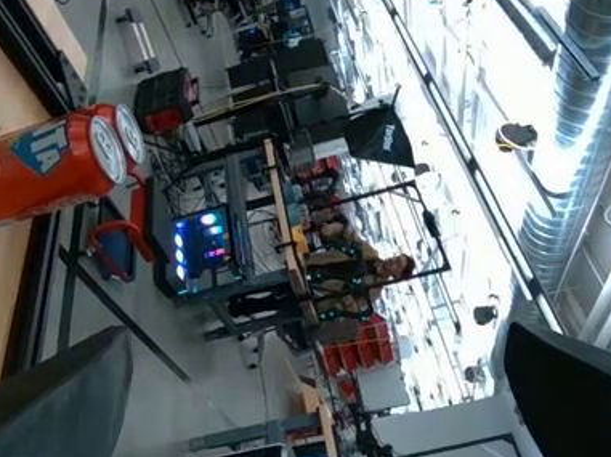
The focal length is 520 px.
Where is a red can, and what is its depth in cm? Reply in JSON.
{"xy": [50, 167], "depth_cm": 38.9}
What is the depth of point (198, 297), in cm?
323.7
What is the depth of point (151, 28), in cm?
403.9
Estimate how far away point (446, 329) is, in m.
4.574
